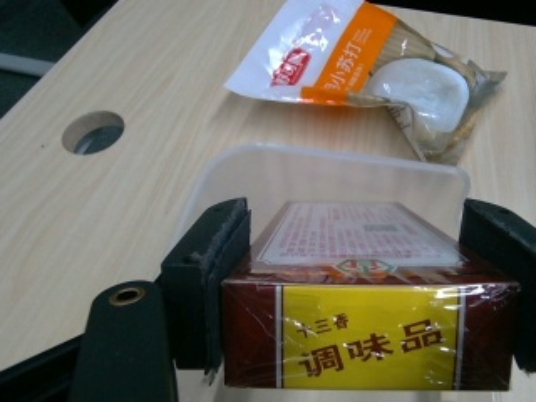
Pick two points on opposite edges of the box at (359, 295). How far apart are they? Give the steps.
Physical size ≈ 5.6 cm
Edges: (223, 295), (515, 295)
Apparent size = 515 − 223 = 292 px
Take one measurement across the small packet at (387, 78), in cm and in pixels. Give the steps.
Physical size ≈ 19.5 cm
Edges: (263, 33), (477, 111)
Apparent size = √((477 − 263)² + (111 − 33)²) = 228 px
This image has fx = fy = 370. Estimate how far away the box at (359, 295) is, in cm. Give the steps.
Depth = focal length × physical size / apparent size = 370 × 5.6 / 292 = 7.1 cm
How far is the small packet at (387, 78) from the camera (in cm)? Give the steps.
Depth = focal length × physical size / apparent size = 370 × 19.5 / 228 = 31.6 cm
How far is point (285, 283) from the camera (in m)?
0.068
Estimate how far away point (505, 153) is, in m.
0.297
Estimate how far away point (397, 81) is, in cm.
30.3
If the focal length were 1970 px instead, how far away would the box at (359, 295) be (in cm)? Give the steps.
Depth = focal length × physical size / apparent size = 1970 × 5.6 / 292 = 37.8 cm
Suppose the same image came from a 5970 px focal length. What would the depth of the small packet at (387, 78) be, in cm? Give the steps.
Depth = focal length × physical size / apparent size = 5970 × 19.5 / 228 = 510.6 cm
